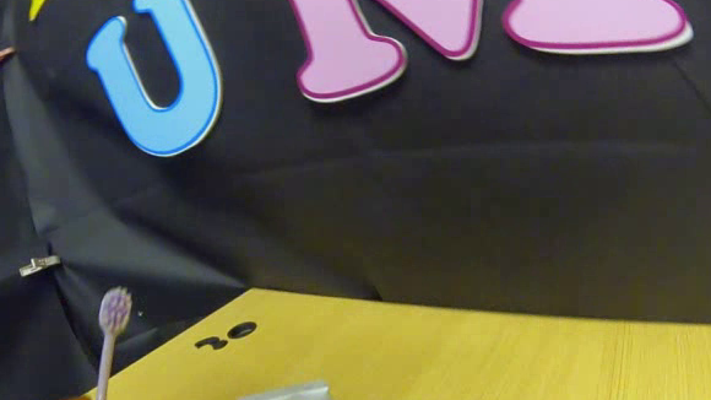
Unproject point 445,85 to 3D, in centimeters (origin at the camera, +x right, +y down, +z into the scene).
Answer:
(8.1, -12.1, 34.2)

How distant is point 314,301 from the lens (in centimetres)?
65.7

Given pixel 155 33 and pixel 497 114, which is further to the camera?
pixel 155 33

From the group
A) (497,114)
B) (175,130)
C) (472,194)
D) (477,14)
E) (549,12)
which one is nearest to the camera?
(549,12)

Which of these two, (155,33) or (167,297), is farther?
(167,297)

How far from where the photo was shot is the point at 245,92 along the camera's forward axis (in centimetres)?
46.9

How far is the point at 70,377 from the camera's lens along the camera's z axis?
745mm

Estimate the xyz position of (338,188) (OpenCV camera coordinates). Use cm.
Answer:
(-2.0, -1.6, 47.8)

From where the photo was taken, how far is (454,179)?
0.39 meters

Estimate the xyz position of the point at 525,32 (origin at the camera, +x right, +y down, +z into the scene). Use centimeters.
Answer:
(13.6, -16.4, 27.8)

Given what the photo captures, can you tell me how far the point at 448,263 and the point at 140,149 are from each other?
1.912ft

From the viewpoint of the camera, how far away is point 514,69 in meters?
0.30

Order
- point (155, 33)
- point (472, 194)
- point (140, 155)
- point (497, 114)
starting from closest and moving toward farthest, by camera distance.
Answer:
point (497, 114) → point (472, 194) → point (155, 33) → point (140, 155)

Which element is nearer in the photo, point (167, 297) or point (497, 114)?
point (497, 114)

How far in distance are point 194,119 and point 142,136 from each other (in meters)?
0.16

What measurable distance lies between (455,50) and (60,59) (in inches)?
33.89

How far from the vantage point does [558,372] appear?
313 mm

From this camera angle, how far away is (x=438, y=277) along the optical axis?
0.48 metres

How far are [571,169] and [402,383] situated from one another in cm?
29.7

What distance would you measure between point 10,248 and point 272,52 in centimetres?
90.1

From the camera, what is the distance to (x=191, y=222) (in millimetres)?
698

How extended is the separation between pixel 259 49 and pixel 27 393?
3.620ft

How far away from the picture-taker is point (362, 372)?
413 mm
